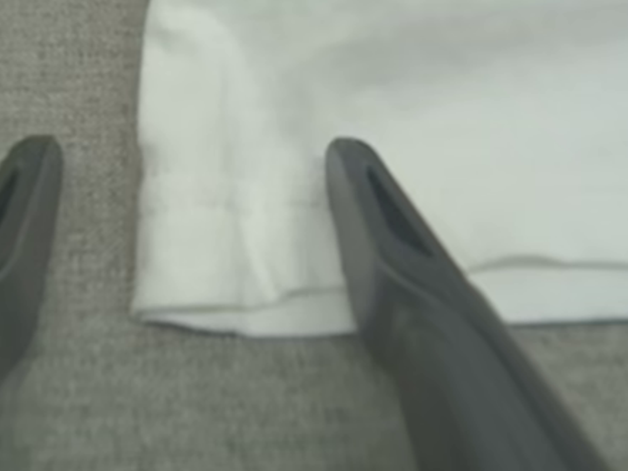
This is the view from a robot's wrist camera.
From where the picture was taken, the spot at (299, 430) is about 3.7in away.
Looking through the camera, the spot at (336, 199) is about 3.9in away.
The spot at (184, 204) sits 3.8in from the camera.
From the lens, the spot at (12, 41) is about 4.5in away.
